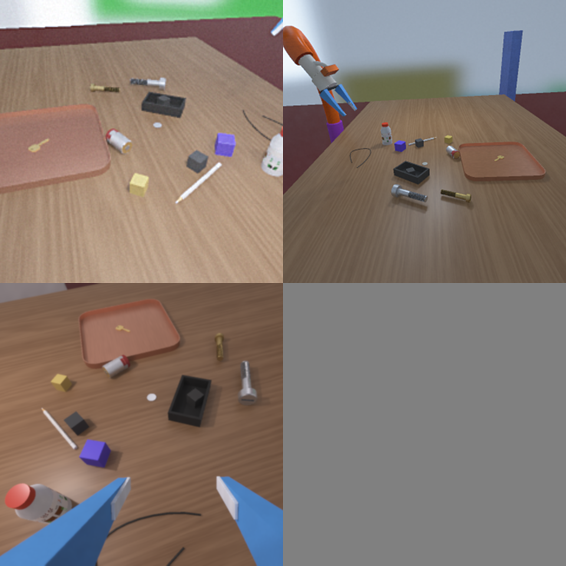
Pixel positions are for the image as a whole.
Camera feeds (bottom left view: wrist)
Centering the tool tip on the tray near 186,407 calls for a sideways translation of 0.030 m right.
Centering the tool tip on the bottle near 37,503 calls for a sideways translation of 0.180 m left.
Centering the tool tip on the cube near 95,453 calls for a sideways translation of 0.136 m left.
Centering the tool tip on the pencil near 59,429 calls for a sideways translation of 0.236 m left.
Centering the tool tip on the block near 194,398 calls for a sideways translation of 0.047 m right.
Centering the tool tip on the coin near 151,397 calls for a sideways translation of 0.047 m left.
